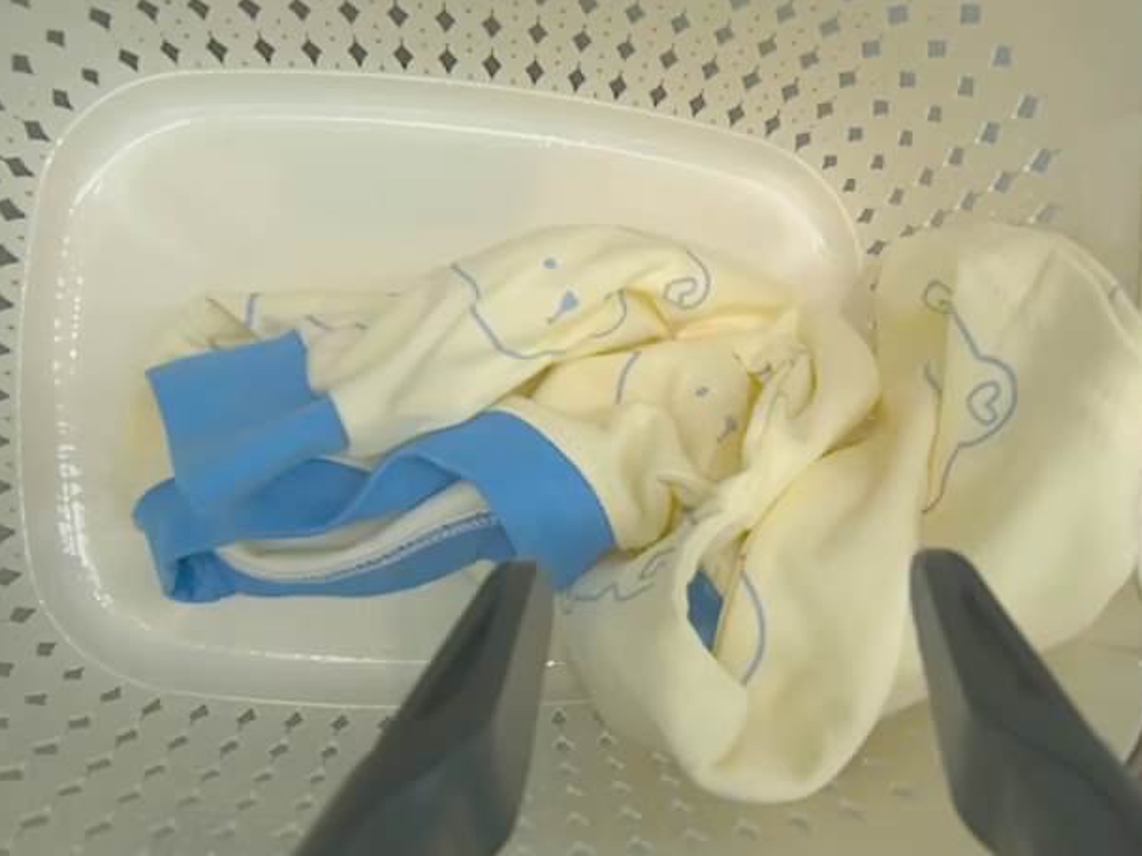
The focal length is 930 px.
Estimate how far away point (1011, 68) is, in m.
0.17
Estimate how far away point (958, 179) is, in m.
0.20
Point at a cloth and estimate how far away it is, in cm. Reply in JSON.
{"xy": [587, 409], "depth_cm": 21.1}
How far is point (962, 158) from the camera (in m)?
0.20
